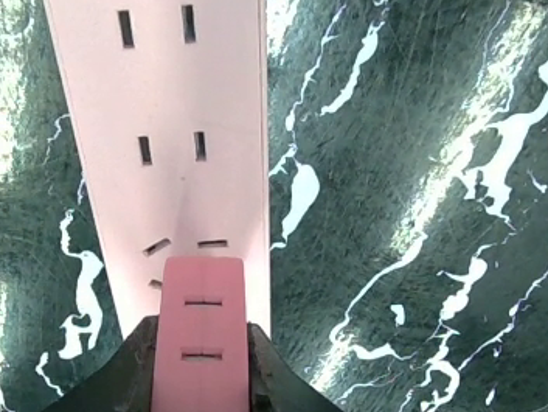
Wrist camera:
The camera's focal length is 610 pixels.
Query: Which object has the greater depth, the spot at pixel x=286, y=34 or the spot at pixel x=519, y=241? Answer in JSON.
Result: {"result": "spot at pixel x=519, y=241"}
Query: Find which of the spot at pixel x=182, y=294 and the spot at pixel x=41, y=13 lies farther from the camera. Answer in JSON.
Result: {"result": "spot at pixel x=41, y=13"}
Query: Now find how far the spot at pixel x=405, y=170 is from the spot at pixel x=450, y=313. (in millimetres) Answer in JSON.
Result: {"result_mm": 66}
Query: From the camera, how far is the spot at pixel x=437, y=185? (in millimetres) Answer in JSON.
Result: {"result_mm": 188}
